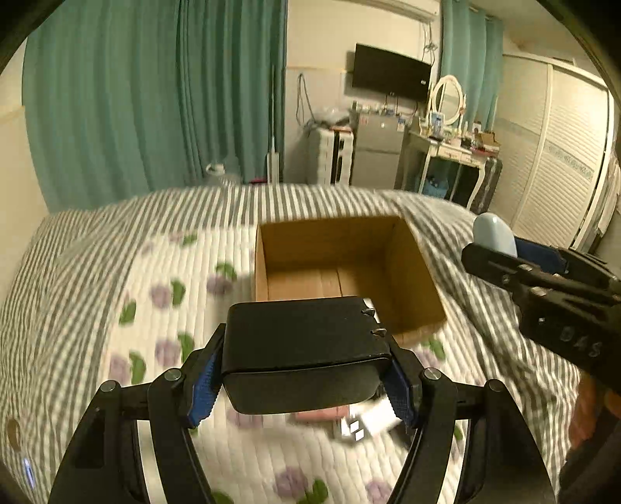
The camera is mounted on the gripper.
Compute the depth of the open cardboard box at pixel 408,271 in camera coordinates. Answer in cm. 33.2
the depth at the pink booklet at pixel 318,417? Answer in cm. 24.7
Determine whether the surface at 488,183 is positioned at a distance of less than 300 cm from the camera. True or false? true
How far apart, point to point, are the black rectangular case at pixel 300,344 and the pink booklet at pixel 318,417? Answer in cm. 22.3
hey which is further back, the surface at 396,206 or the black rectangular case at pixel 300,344 surface at 396,206
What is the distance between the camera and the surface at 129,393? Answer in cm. 6.0
